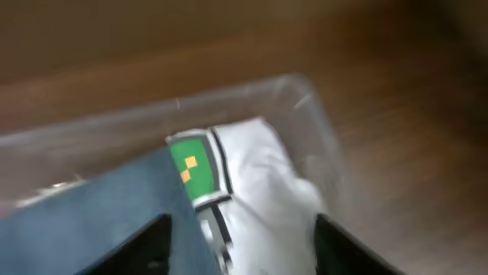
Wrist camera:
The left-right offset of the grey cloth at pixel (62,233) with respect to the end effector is 0.159 m to the left.
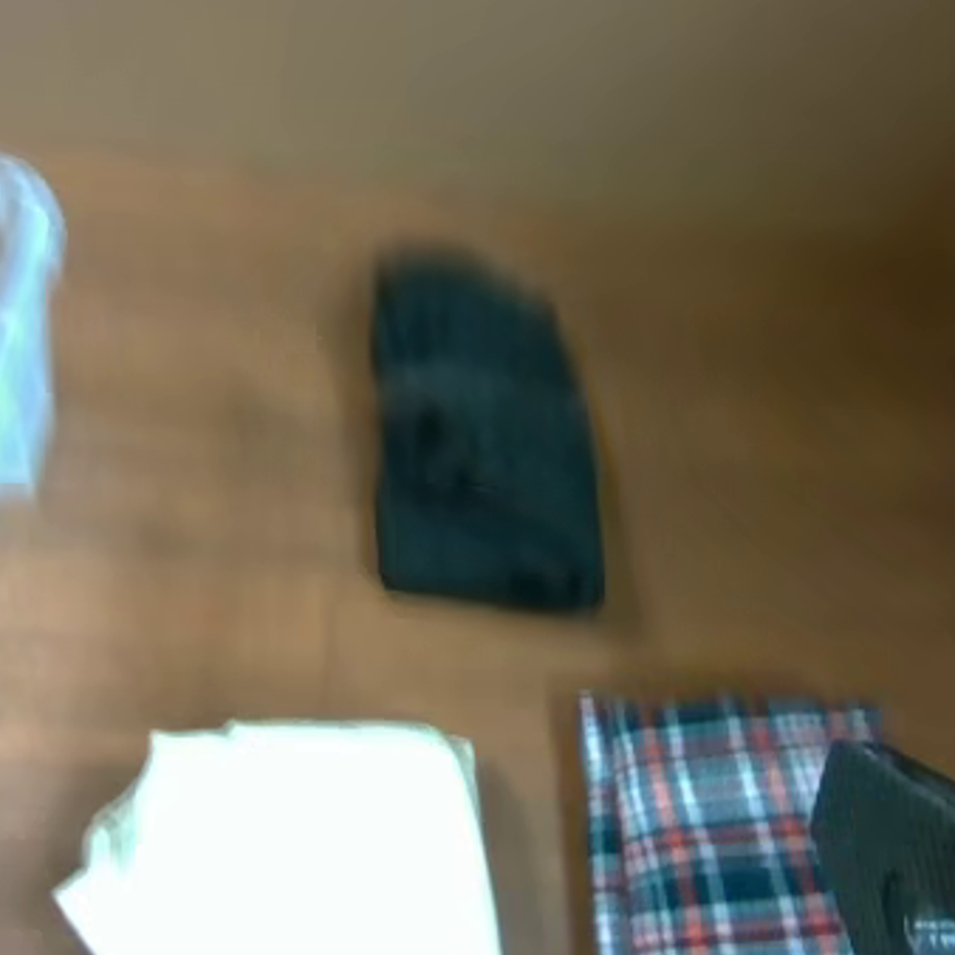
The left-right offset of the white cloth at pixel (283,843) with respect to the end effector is 0.043 m to the left.
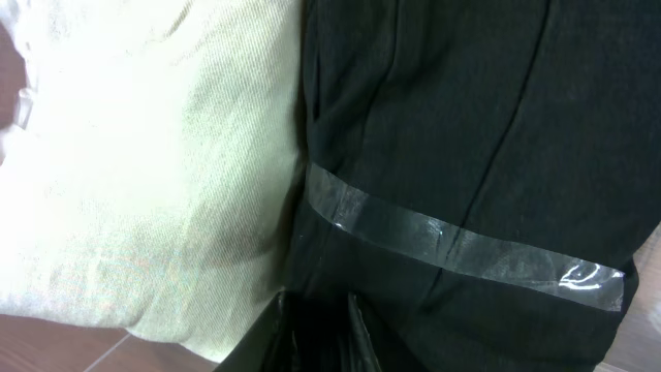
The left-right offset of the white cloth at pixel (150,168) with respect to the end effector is 0.058 m to the left.
